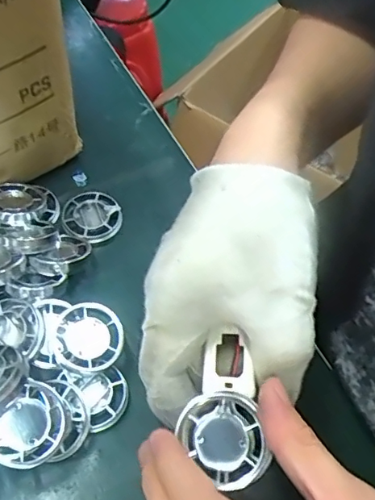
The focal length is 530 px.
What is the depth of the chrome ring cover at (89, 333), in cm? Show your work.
Endpoints: (89, 302), (89, 373)
True size ≈ 3.8 cm
Size in pixels = 373 − 302 = 71 px
Distance from the camera = focal length × true size / size in pixels = 530 × 3.8 / 71 = 28.4 cm
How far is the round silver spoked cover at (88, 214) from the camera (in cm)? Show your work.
Endpoints: (61, 218), (122, 218)
True size ≈ 4.1 cm
Size in pixels = 122 − 61 = 61 px
Distance from the camera = focal length × true size / size in pixels = 530 × 4.1 / 61 = 35.6 cm
